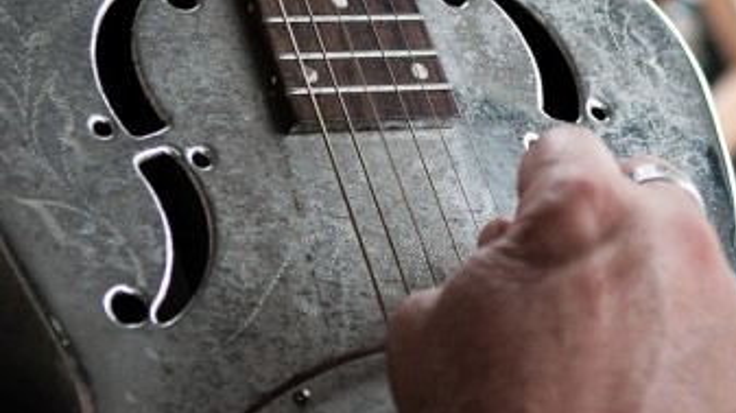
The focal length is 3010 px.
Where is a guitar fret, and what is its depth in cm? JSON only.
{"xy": [372, 88], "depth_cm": 94.7}
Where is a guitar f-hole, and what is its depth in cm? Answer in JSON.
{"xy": [175, 245], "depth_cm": 89.6}
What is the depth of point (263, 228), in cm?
90.2
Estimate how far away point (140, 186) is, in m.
0.898
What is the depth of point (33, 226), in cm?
87.9
